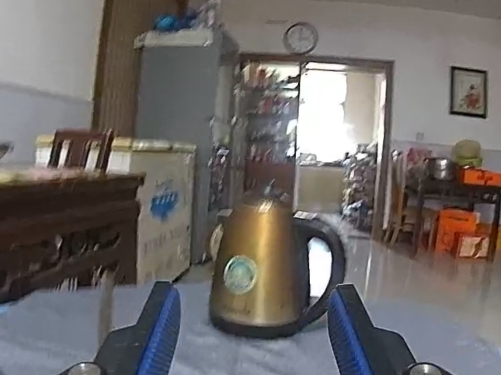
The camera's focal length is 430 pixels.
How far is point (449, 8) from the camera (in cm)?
417.6
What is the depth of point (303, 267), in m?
0.618
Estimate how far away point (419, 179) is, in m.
3.953
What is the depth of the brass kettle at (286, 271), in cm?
64.3
